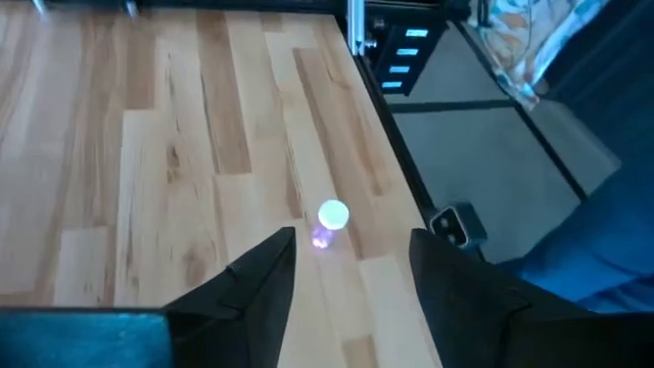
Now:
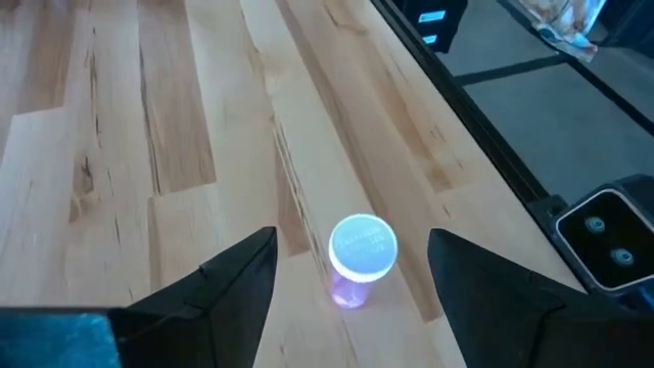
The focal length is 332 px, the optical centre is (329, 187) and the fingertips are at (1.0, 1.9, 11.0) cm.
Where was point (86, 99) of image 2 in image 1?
[168, 106]
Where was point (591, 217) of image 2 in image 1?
[443, 219]
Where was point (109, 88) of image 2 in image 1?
[183, 101]
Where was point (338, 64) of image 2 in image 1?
[328, 107]
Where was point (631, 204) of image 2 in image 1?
[457, 216]
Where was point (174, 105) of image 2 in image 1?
[225, 118]
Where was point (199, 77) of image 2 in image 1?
[241, 101]
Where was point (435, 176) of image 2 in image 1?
[374, 186]
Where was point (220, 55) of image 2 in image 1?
[254, 88]
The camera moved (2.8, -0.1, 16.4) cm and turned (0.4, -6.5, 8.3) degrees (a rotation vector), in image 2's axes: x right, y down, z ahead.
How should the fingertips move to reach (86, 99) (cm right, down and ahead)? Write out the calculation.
In image 1: (168, 106)
Lens distortion: small
With the camera's turn undone = (168, 106) rotated by (-0.4, 6.5, -8.3) degrees = (203, 133)
Shift in x = 203 - 86 = 117 px
Pixels from centre = 203 - 329 = -126 px
Depth = (focal length × move right - pixels from centre × move ahead) / shift = (332 × 2.8 - (-126) × 16.4) / 117 = (929.6 - (-2066.4)) / 117 = 2996 / 117 = 25.6 cm
Right of the camera ≈ -19.0 cm
Down from the camera ≈ -6.8 cm
Offset = (right, down, depth) - fingertips = (-19.0, -6.8, 25.6) - (1.0, 1.9, 11.0) = (-20.0, -8.7, 14.6) cm
Between the fingers? no
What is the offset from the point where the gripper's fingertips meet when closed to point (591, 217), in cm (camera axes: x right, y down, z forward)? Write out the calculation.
In image 1: (443, 219)
Lens distortion: small
With the camera's turn undone = (443, 219) rotated by (-0.4, 6.5, -8.3) degrees = (491, 203)
Shift in x = 491 - 591 = -100 px
Pixels from centre = 491 - 329 = 162 px
Depth = (focal length × move right - pixels from centre × move ahead) / shift = (332 × 2.8 - 162 × 16.4) / (-100) = (929.6 - 2656.8) / (-100) = -1727.2 / (-100) = 17.3 cm
Right of the camera ≈ 13.8 cm
Down from the camera ≈ 1.6 cm
Offset = (right, down, depth) - fingertips = (13.8, 1.6, 17.3) - (1.0, 1.9, 11.0) = (12.8, -0.3, 6.3) cm
Between the fingers? no
